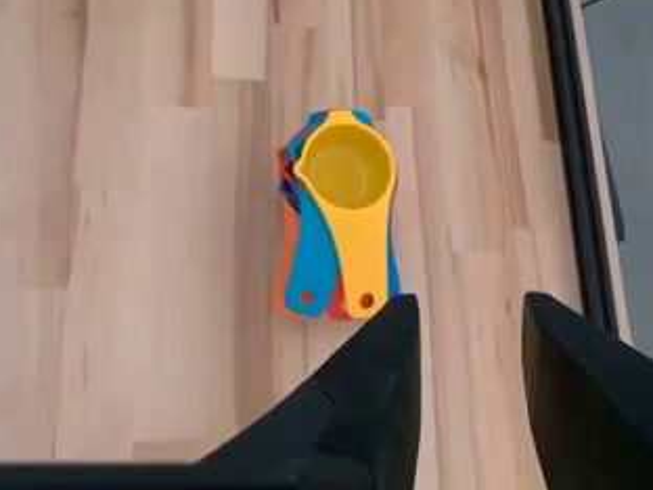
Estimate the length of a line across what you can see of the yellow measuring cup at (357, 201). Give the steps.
True size ≈ 12.1 cm
Opposite edges: (327, 119), (388, 283)
Size in pixels = sqrt((388 - 327)^2 + (283 - 119)^2) = 175 px
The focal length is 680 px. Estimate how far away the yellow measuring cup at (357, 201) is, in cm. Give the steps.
Depth = focal length * true size / size in pixels = 680 * 12.1 / 175 = 47.0 cm
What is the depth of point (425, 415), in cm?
50.0
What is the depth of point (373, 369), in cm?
7.6
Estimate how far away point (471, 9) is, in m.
0.61
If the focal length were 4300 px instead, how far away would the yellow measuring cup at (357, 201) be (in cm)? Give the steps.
Depth = focal length * true size / size in pixels = 4300 * 12.1 / 175 = 297.3 cm
